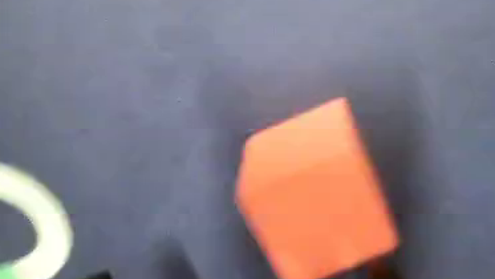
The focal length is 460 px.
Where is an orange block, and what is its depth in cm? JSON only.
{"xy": [311, 199], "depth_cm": 7.8}
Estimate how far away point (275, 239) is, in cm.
8.1
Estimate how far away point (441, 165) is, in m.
0.107
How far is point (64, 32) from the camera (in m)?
0.094
